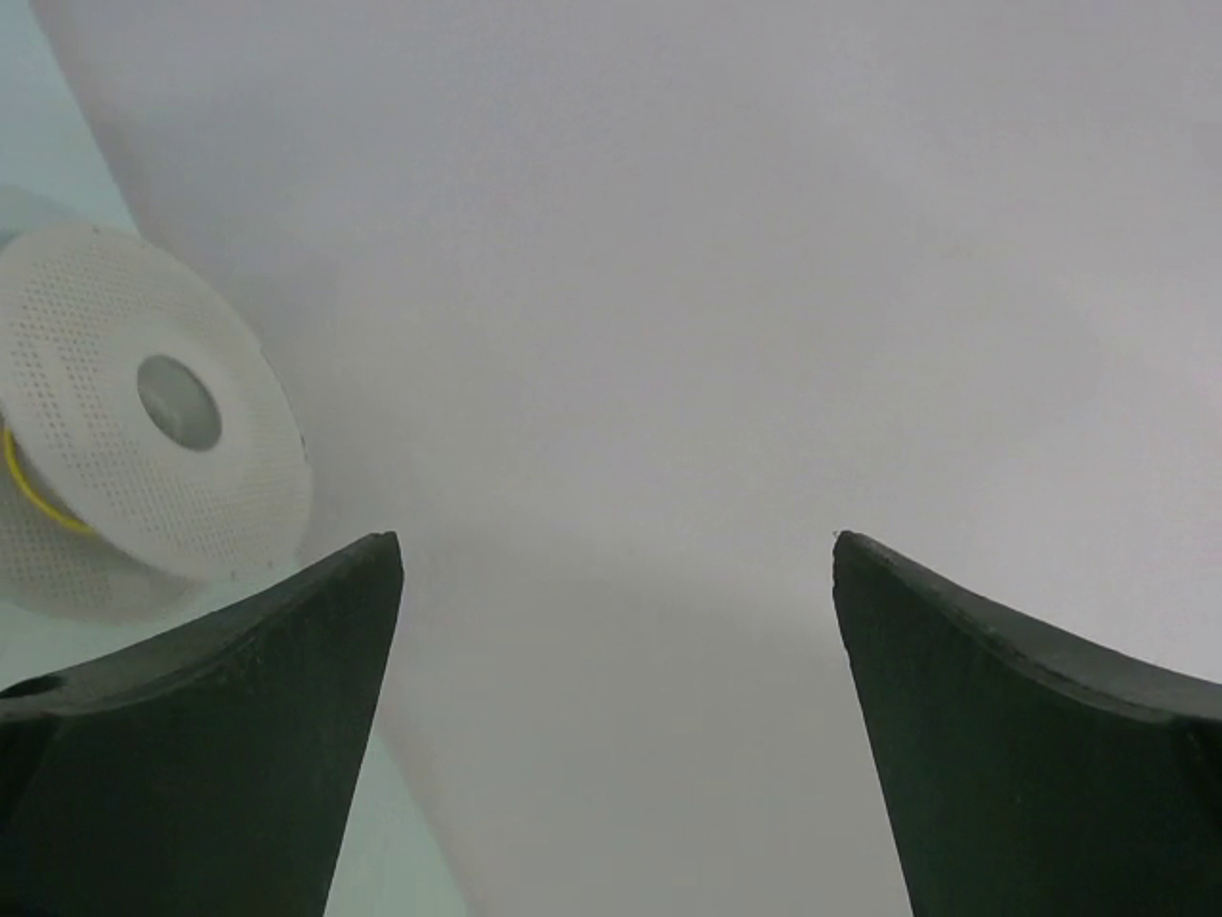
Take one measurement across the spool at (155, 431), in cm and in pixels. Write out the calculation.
Actual size ~ 19.5 cm
Edge pixels: (155, 249), (155, 602)
Size in the image = 602 - 249 = 353 px
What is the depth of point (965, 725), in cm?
9.3
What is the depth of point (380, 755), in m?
0.54
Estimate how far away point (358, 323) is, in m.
0.52
